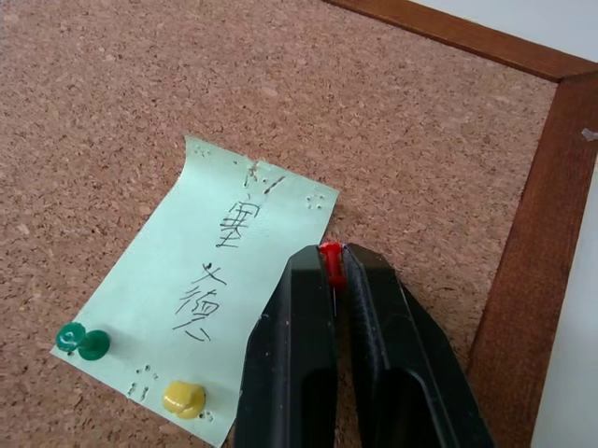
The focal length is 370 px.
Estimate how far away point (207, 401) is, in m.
0.089
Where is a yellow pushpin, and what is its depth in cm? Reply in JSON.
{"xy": [184, 399], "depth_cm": 8.6}
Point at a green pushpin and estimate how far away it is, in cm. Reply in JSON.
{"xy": [82, 343], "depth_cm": 8.6}
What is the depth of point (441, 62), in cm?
14.9
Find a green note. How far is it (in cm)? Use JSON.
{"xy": [209, 308], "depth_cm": 9.9}
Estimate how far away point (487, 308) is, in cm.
10.0
